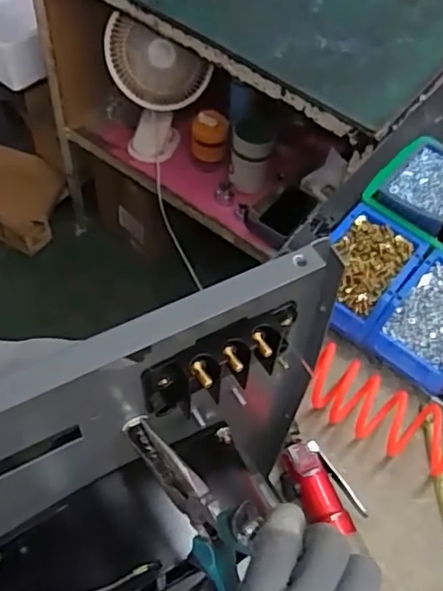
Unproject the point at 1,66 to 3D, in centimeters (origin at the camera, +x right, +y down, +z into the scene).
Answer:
(-49.1, -51.0, 139.7)

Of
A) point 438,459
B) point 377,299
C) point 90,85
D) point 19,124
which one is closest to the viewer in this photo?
point 438,459

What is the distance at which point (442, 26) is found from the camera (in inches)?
42.71

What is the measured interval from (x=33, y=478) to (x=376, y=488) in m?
0.397

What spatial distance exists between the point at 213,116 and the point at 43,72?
39.9 cm

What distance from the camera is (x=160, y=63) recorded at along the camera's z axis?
120.9 centimetres

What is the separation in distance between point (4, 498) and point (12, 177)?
4.700ft

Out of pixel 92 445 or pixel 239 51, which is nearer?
pixel 92 445

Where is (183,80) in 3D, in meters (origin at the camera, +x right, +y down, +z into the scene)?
(-0.073, -0.434, 1.228)

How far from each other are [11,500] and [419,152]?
2.211 feet

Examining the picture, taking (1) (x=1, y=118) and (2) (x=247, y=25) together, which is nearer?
(2) (x=247, y=25)

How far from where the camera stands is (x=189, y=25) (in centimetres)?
102.2

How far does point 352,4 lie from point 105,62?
0.521m

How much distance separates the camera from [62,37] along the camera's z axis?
1.256m

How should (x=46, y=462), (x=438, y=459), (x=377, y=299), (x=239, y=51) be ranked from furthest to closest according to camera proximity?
(x=239, y=51)
(x=377, y=299)
(x=438, y=459)
(x=46, y=462)

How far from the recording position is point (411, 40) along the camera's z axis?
1.037 meters

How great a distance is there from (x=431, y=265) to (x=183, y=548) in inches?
19.04

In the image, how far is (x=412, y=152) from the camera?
0.792 meters

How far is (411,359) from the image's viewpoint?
645 millimetres

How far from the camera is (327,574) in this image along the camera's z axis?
255mm

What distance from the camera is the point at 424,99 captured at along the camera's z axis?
979mm

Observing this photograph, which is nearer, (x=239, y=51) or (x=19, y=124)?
(x=239, y=51)

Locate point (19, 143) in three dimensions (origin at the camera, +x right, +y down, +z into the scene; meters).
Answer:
(-0.537, -0.399, 1.638)
